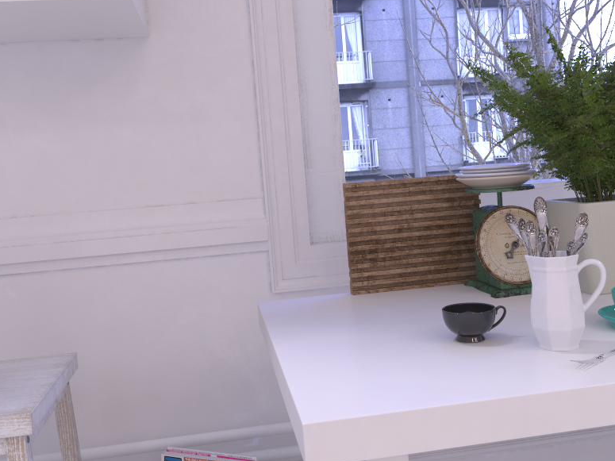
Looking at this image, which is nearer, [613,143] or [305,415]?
[305,415]

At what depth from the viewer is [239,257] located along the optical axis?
5.78 ft

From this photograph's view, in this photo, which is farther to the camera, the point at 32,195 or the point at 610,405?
the point at 32,195

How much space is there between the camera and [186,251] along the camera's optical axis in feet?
5.67

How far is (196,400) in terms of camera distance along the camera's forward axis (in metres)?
1.77

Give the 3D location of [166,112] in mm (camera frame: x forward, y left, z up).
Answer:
(1708, 343, 287)

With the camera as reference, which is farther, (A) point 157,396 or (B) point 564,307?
(A) point 157,396

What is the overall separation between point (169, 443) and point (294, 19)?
1087 mm

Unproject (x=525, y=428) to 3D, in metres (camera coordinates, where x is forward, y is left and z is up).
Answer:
(0.80, -0.25, -0.22)

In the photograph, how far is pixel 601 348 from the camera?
954 millimetres

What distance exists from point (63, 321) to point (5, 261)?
7.6 inches

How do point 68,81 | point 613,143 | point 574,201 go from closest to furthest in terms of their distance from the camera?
1. point 613,143
2. point 574,201
3. point 68,81

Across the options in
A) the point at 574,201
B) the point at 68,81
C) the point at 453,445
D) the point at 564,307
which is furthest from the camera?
the point at 68,81

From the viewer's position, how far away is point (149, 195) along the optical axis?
1.72 meters

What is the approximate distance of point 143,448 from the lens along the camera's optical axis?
66.8 inches

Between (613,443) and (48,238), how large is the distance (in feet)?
5.17

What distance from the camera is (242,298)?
69.7 inches

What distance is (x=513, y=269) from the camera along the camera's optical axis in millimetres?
1363

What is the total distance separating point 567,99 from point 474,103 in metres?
4.21

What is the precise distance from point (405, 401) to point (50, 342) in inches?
45.8

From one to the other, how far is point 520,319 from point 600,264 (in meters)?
0.23

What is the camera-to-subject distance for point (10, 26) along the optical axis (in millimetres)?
1482

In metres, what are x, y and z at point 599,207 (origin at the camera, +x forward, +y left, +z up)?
(1.25, -0.52, 0.04)
